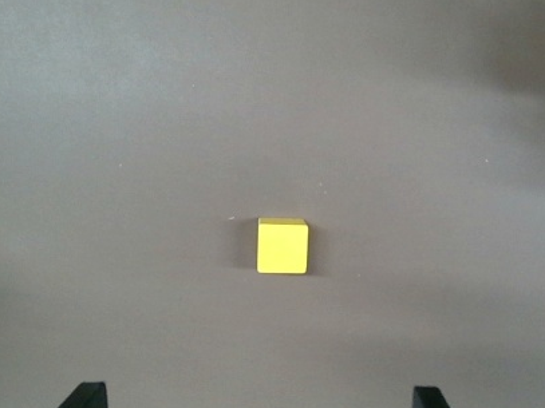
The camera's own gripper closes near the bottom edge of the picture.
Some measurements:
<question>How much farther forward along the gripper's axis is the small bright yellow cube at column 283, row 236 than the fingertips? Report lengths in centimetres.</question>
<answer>Close to 35.7cm.</answer>
